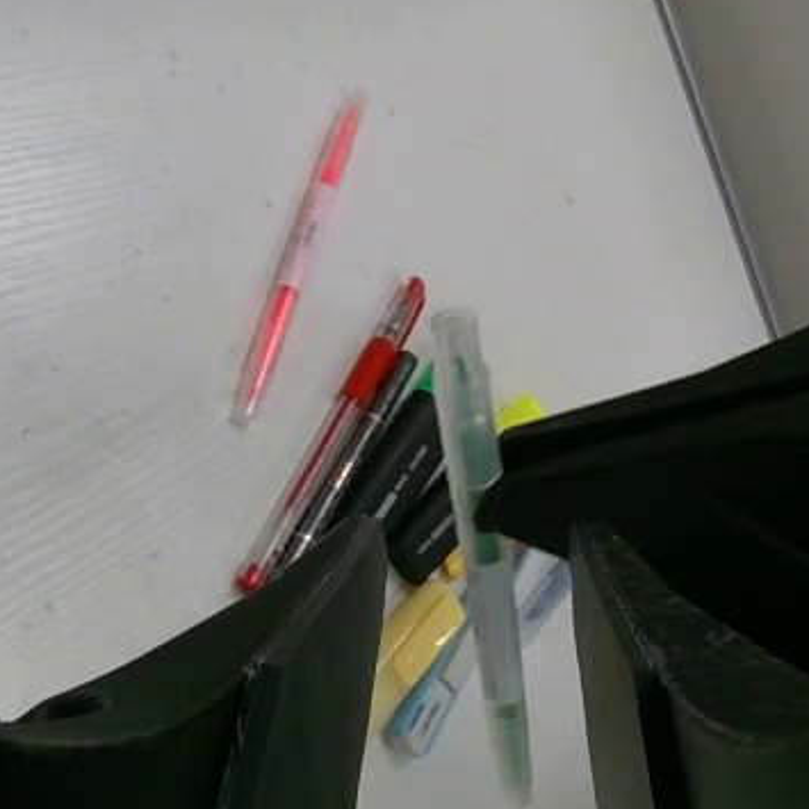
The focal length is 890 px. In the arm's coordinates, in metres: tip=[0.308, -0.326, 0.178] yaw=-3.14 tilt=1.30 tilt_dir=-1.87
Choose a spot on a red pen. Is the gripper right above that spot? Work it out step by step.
Red pen: at (363, 381)
Where the gripper would land: (71, 605)
Error right in the picture ~ 0.096 m
Error up in the picture ~ 0.092 m
Picture right, in the arm's axes = (cos(yaw), sin(yaw)) = (cos(-3.14), sin(-3.14)) = (-1.000, -0.002)
Picture up, in the arm's axes = (-sin(yaw), cos(yaw)) = (0.002, -1.000)
Move = error right * picture right + error up * picture up = 0.096 * (-1.000, -0.002) + 0.092 * (0.002, -1.000) = (-0.096, -0.092) m
New position = tip + move = (0.308, -0.326) + (-0.096, -0.092) = (0.212, -0.418) m
Distance to move = sqrt((-0.096)**2 + (-0.092)**2) = 0.133 m
Lined up (within 0.02 m)? 0.133 >= 0.02, so no
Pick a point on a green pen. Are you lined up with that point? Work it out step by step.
Green pen: at (468, 450)
Where the gripper would land: (71, 605)
Error right in the picture ~ 0.004 m
Error up in the picture ~ 0.017 m
Picture right, in the arm's axes = (cos(yaw), sin(yaw)) = (cos(-3.14), sin(-3.14)) = (-1.000, -0.002)
Picture up, in the arm's axes = (-sin(yaw), cos(yaw)) = (0.002, -1.000)
Move = error right * picture right + error up * picture up = 0.004 * (-1.000, -0.002) + 0.017 * (0.002, -1.000) = (-0.004, -0.017) m
New position = tip + move = (0.308, -0.326) + (-0.004, -0.017) = (0.304, -0.343) m
Distance to move = sqrt((-0.004)**2 + (-0.017)**2) = 0.017 m
Lined up (within 0.02 m)? 0.017 < 0.02, so yes
